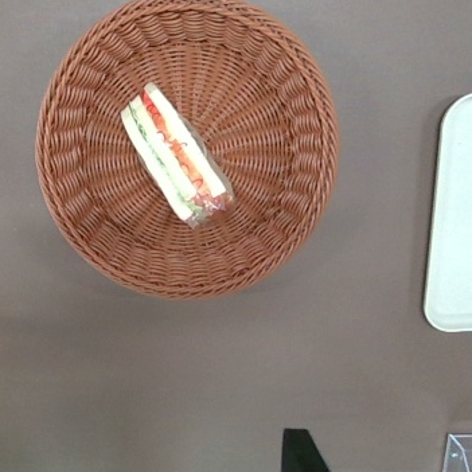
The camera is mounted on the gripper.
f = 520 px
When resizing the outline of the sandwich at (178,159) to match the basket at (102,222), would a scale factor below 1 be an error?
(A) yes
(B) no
(A)
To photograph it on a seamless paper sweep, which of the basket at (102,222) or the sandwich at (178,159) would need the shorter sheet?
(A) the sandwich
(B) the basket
(A)
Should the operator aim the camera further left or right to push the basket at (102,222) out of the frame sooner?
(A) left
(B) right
(B)
